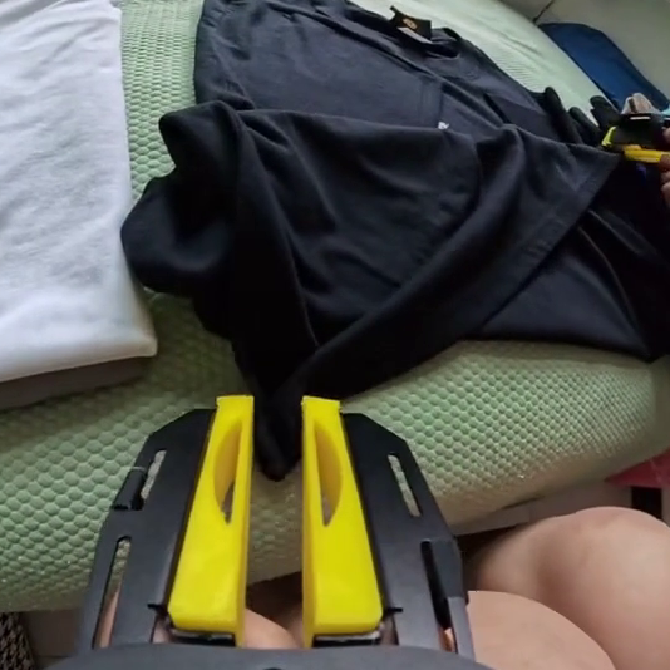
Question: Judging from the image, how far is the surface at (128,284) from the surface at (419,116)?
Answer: About 10.8 inches

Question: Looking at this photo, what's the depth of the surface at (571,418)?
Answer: About 9.8 inches

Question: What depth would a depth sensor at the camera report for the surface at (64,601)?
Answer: About 4.6 inches

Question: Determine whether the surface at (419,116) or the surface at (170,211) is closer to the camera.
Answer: The surface at (170,211)

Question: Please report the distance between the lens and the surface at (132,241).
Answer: About 5.8 inches

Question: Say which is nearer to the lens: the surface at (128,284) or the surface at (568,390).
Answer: The surface at (128,284)

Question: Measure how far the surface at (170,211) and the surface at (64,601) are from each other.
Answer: About 8.7 inches

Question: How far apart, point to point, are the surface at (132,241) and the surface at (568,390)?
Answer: About 12.4 inches

